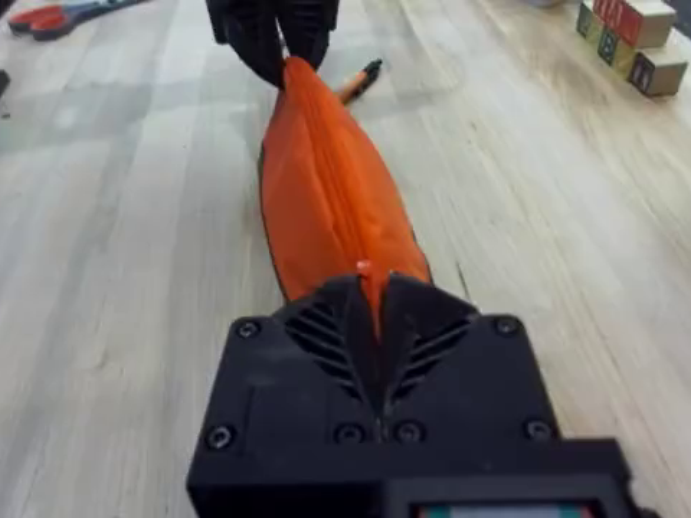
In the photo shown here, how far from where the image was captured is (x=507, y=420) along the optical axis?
0.11m

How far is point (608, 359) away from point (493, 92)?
289 millimetres

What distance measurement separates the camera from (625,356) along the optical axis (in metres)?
0.27

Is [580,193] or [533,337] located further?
[580,193]

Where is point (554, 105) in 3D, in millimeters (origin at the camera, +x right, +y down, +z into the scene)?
(183, -134, 450)

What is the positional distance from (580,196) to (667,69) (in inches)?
6.82

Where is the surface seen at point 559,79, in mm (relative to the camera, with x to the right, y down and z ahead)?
(200, -168, 480)

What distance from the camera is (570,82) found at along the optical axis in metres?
0.48

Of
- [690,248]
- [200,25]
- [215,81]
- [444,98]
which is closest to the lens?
[690,248]

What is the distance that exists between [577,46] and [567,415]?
423 mm

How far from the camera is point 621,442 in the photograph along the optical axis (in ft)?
0.79

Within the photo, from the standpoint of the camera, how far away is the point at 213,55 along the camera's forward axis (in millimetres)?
567

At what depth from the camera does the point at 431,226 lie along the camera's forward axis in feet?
1.16

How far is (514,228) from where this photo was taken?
1.134ft

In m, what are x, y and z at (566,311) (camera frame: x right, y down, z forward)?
(0.126, 0.030, 0.294)

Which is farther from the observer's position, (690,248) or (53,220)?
(53,220)

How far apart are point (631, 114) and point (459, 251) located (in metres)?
0.23

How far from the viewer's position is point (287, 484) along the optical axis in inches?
3.85

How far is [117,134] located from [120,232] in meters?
0.14

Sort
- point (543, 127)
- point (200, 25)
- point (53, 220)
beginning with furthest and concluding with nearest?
1. point (200, 25)
2. point (543, 127)
3. point (53, 220)

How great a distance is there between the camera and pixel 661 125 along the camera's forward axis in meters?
0.42

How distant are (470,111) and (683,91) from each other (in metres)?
0.19

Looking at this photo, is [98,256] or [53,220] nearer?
[98,256]
